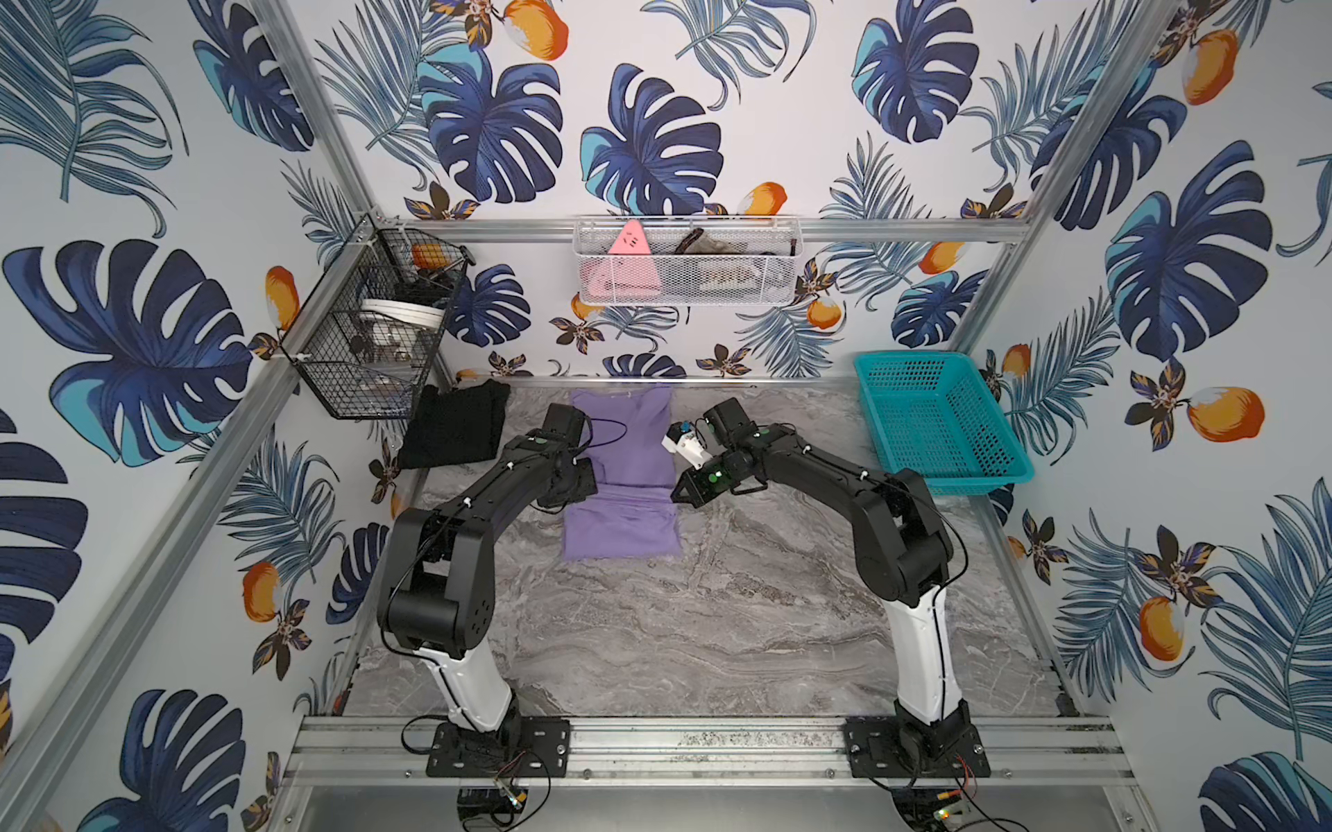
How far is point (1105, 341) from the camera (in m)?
0.800
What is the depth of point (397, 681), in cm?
82.7
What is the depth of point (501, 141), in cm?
85.0
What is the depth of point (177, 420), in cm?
57.8
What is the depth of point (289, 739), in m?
0.772
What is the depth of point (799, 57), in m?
0.764
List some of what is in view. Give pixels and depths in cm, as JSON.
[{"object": "folded black t-shirt", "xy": [459, 425], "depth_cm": 111.8}, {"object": "aluminium front rail", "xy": [327, 753], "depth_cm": 77.3}, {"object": "pink triangular item", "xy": [628, 266], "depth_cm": 94.3}, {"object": "aluminium frame bar", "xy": [385, 230], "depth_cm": 93.1}, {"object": "teal plastic basket", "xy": [937, 422], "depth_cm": 116.8}, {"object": "black wire basket", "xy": [365, 344], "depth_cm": 95.0}]
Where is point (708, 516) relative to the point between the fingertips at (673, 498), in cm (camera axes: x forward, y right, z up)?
5.5, 7.0, -4.0
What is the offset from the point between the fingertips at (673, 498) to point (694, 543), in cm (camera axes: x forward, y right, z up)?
1.8, 4.1, -8.7
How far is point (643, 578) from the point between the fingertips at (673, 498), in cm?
15.3
